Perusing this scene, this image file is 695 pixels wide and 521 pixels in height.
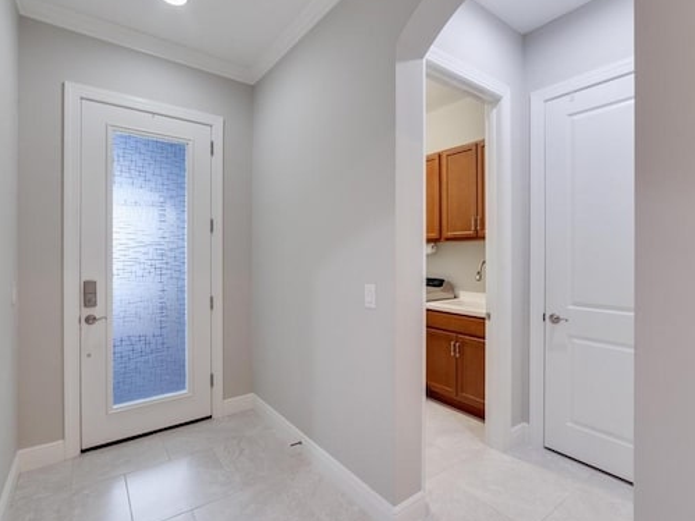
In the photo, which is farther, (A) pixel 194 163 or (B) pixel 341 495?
(A) pixel 194 163

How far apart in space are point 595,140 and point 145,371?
3.35 metres

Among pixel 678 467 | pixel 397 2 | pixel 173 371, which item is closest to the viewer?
pixel 678 467

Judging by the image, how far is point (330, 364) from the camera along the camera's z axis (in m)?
2.13

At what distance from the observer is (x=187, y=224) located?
8.66 ft

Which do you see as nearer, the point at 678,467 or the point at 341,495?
the point at 678,467

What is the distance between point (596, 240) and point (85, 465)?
3.41 m

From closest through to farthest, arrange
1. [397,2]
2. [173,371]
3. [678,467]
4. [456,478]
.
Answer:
[678,467] < [397,2] < [456,478] < [173,371]

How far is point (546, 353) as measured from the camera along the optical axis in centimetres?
252

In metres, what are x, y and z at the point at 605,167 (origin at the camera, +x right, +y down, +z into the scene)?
(1.52, -0.56, 2.26)

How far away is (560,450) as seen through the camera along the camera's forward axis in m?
2.46

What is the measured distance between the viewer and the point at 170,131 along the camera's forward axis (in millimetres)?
2532

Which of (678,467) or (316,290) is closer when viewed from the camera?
(678,467)

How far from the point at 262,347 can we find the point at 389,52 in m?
2.24

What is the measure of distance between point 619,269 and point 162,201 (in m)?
3.00

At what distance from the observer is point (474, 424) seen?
9.40 ft

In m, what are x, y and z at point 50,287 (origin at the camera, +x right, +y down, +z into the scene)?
(-1.87, 0.17, 2.10)

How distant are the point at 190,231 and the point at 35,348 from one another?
1.20 metres

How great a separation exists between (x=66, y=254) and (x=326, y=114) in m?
1.86

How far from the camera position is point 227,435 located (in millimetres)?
2522

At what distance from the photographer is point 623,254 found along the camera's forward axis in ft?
7.19

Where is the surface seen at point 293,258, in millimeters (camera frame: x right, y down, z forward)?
(-392, -17, 2470)

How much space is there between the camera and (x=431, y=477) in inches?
85.1
